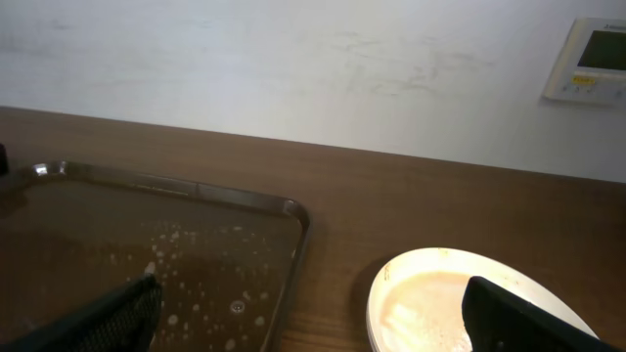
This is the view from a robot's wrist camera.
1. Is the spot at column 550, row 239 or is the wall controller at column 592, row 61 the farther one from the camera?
the wall controller at column 592, row 61
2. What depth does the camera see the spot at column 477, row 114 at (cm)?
Somewhere near 57.3 cm.
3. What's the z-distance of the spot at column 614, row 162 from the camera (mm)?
It's roughly 586 mm from the lens.
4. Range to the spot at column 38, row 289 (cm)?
Looks like 28.4 cm.
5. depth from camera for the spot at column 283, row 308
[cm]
The depth is 29.0 cm.
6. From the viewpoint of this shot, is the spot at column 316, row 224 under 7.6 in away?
no
